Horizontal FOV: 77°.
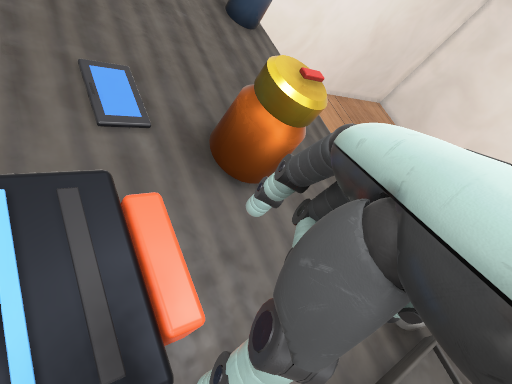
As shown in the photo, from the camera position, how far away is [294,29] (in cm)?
191.1

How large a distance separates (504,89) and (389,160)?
10.298 ft

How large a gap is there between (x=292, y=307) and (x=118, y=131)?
366 millimetres

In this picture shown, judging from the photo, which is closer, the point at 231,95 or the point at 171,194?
the point at 171,194

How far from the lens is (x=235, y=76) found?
60.0cm

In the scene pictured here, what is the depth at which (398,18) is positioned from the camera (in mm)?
2230

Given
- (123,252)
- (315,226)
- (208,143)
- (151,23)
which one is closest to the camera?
(315,226)

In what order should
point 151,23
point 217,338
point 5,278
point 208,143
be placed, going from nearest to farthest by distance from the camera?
point 5,278 < point 217,338 < point 208,143 < point 151,23

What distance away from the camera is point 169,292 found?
239 millimetres

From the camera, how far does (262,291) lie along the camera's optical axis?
0.37 meters

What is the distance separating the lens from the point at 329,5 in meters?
1.87

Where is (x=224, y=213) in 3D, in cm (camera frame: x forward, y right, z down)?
(40.4, -4.0, 2.7)

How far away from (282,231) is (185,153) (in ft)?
0.55

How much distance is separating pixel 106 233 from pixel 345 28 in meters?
2.26

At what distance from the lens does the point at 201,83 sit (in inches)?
20.91

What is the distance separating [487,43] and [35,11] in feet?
10.23

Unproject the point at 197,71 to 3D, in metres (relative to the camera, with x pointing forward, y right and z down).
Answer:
(0.544, -0.099, -0.204)

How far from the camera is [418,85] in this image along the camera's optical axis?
294.1cm

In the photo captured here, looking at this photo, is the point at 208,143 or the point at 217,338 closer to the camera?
the point at 217,338

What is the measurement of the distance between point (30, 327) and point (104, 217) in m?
0.09

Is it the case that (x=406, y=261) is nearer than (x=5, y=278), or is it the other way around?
(x=406, y=261)

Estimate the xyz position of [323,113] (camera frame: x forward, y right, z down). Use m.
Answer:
(2.441, 0.512, -0.596)

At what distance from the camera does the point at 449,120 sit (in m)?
2.78
